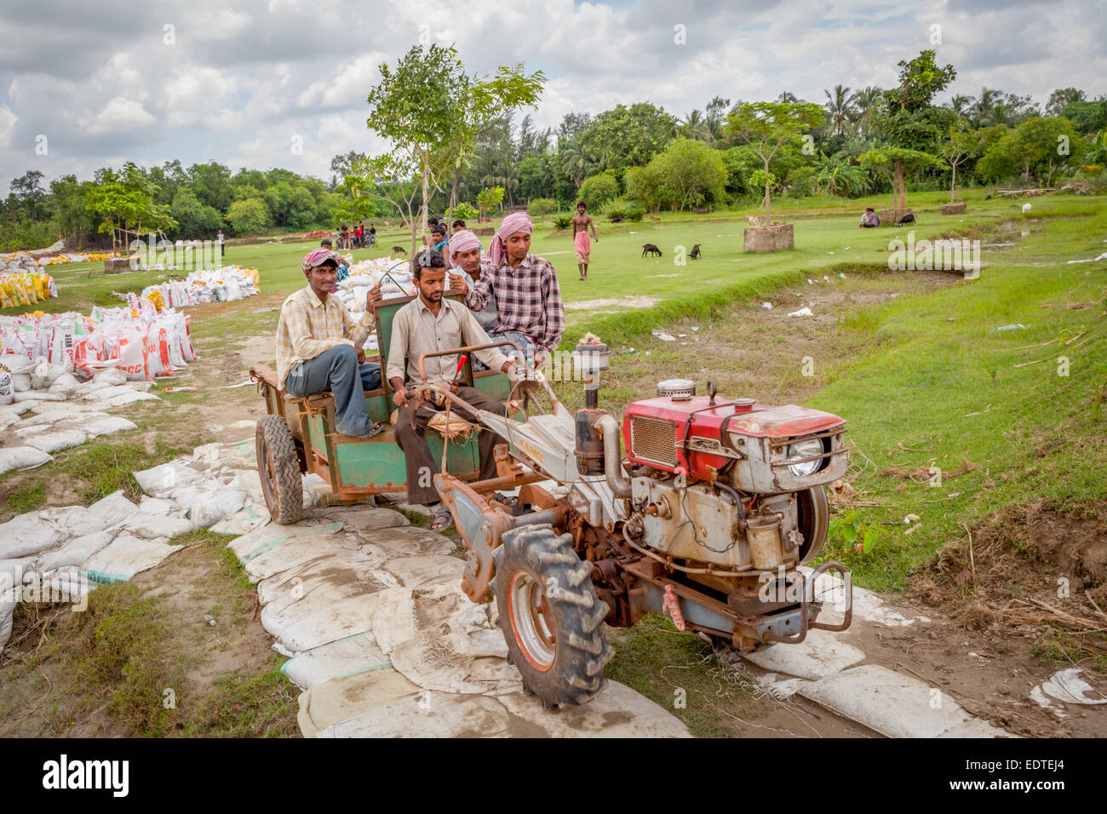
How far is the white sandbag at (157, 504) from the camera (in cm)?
697.3
